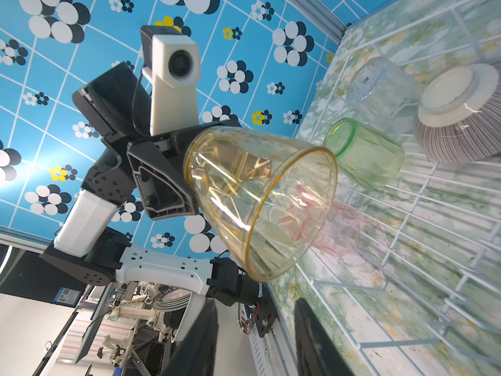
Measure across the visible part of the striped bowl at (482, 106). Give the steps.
True size ~ 9.1 cm
Opposite edges: (473, 64), (487, 156)
Size in pixels = sqrt((487 - 473)**2 + (156 - 64)**2) = 93 px
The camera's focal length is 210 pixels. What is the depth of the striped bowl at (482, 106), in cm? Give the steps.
Depth = focal length * true size / size in pixels = 210 * 9.1 / 93 = 20.5 cm
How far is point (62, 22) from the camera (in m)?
0.571
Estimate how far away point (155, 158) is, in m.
0.174
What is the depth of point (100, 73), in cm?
62.1
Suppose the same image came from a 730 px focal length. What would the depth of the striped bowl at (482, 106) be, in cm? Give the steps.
Depth = focal length * true size / size in pixels = 730 * 9.1 / 93 = 71.4 cm
